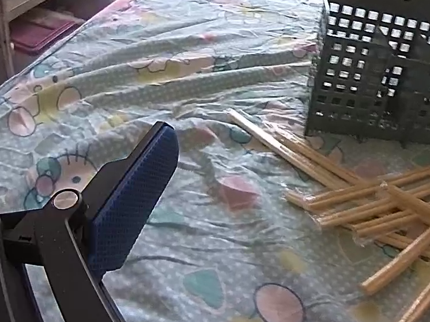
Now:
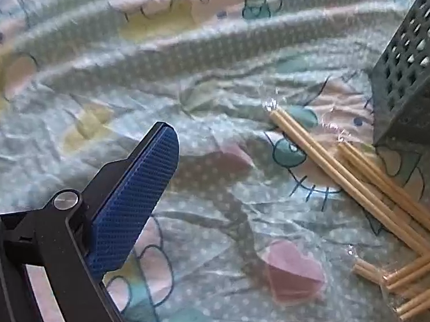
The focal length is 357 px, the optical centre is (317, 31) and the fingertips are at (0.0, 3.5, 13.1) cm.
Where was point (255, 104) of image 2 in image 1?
[220, 113]
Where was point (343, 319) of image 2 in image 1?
[274, 220]
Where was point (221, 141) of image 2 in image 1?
[196, 123]
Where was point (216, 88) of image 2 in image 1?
[195, 106]
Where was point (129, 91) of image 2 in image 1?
[141, 107]
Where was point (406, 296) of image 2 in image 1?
[326, 214]
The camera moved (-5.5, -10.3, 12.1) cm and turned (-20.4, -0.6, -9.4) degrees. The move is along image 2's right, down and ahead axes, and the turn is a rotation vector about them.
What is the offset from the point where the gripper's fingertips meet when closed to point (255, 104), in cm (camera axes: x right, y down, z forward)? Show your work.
Match in image 1: (220, 113)
Lens distortion: small
Without the rotation = (220, 113) rotated by (20.4, 0.6, 9.4) degrees = (223, -32)
Disparity in y = -32 - 104 = -136 px
Pixels from centre = -32 - 31 = -63 px
Depth = (focal length * move down - pixels from centre * move ahead) / disparity = (357 * (-10.3) - (-63) * 12.1) / (-136) = (-3677.1 - (-762.3)) / (-136) = -2914.8 / (-136) = 21.4 cm
Right of the camera = (x - centre x) * depth / focal length = (255 - 317) * 21.4 / 357 = -3.7 cm
Down from the camera = (y - centre y) * depth / focal length = (104 - 31) * 21.4 / 357 = 4.4 cm
Offset = (right, down, depth) - fingertips = (-3.7, 4.4, 21.4) - (0.0, 3.5, 13.1) = (-3.7, 0.9, 8.3) cm
Between the fingers? no
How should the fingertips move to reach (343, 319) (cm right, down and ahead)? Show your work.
Match in image 1: (274, 220)
Lens distortion: too large to triangulate
Depth ~ 13.9 cm
Right of the camera ~ 1.4 cm
Down from the camera ~ 14.9 cm
Offset = (right, down, depth) - fingertips = (1.4, 14.9, 13.9) - (0.0, 3.5, 13.1) = (1.4, 11.4, 0.8) cm
Between the fingers? no
